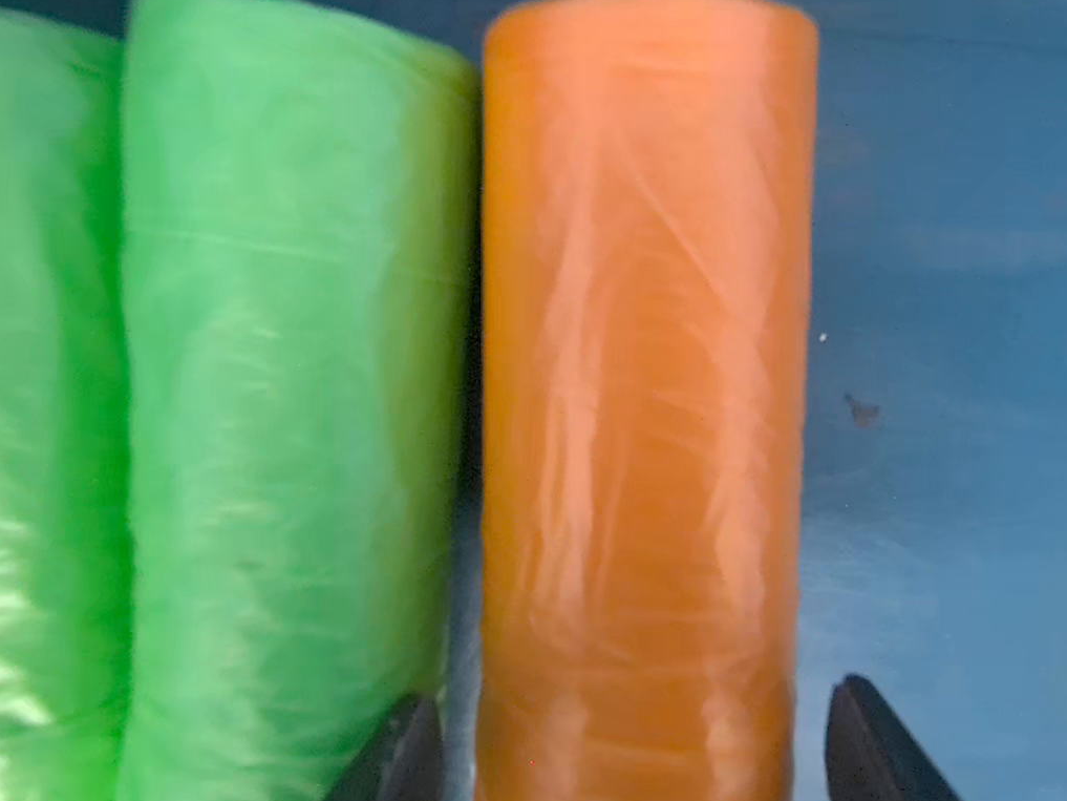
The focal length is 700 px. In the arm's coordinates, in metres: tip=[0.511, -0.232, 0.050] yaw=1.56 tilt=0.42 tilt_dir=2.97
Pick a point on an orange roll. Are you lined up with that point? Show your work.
Orange roll: at (641, 335)
Spot straight below the gripper: (623, 698)
Error right in the picture: about 0.001 m
Error up in the picture: about 0.047 m
Picture right, in the arm's axes = (cos(yaw), sin(yaw)) = (cos(1.56), sin(1.56)) = (0.011, 1.000)
Picture up, in the arm's axes = (-sin(yaw), cos(yaw)) = (-1.000, 0.011)
Move = error right * picture right + error up * picture up = 0.001 * (0.011, 1.000) + 0.047 * (-1.000, 0.011) = (-0.047, 0.002) m
New position = tip + move = (0.511, -0.232) + (-0.047, 0.002) = (0.464, -0.230) m
Distance to move = sqrt((-0.047)^2 + 0.002^2) = 0.047 m
Lined up (within 0.02 m)? 0.047 >= 0.02, so no
